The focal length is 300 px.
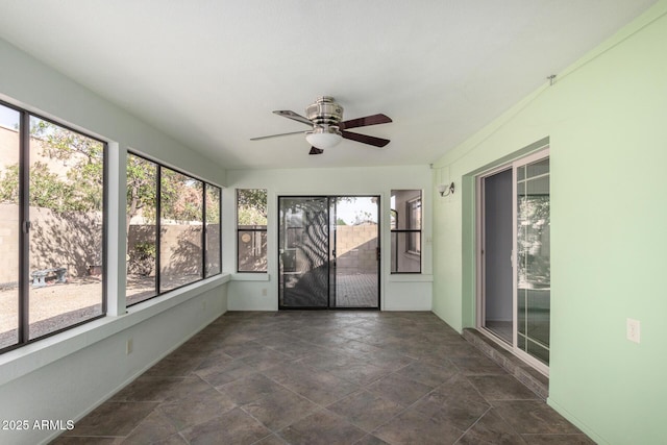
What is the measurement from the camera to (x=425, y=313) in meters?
5.00

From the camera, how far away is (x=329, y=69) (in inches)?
80.0

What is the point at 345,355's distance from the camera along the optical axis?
10.9 ft

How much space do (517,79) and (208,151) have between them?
11.9 ft

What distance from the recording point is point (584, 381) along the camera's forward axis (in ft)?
6.60

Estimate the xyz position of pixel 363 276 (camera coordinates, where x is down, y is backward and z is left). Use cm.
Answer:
(96, -531, -52)

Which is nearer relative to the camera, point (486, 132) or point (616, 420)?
point (616, 420)

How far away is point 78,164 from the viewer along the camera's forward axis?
7.89ft

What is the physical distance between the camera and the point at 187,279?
4.14m

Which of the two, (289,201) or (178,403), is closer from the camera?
(178,403)

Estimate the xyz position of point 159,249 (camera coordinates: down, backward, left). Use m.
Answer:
(0.31, -3.49, 2.01)

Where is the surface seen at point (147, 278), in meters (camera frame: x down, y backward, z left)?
(0.61, -3.27, 2.02)

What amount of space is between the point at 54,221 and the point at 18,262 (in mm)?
367

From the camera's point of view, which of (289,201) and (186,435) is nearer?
(186,435)

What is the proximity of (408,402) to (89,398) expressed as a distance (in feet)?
8.13

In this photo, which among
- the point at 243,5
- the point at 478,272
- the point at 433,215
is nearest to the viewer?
the point at 243,5

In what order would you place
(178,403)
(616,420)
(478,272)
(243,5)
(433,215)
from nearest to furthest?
(243,5), (616,420), (178,403), (478,272), (433,215)

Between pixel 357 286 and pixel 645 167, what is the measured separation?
422 cm

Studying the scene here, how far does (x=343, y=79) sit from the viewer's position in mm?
2164

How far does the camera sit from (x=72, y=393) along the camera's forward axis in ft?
7.12

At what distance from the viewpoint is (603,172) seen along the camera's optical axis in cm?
185

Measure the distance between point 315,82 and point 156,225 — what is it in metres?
2.46

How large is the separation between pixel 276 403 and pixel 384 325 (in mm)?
2291
